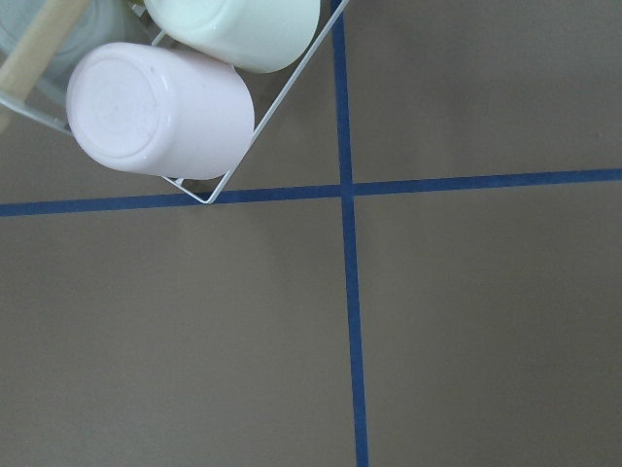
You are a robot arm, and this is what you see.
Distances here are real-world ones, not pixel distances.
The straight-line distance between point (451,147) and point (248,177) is 16.7 centimeters.
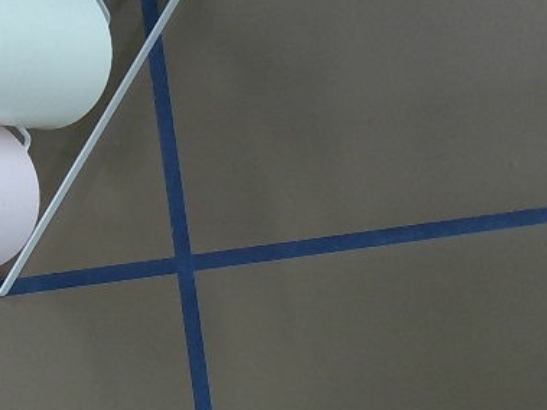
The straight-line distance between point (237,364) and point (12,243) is 16.4 centimeters.
